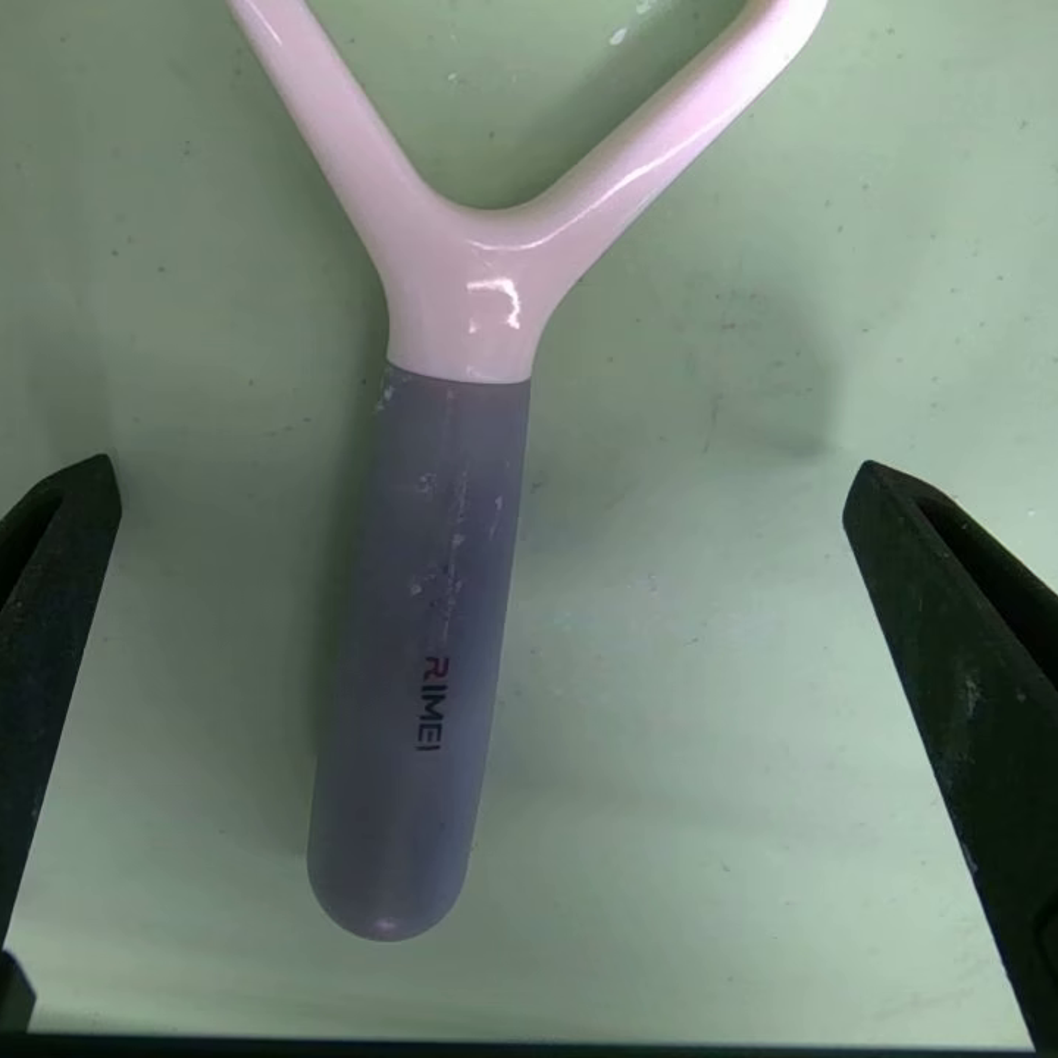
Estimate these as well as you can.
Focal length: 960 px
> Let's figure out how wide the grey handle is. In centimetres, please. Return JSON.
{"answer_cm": 1.9}
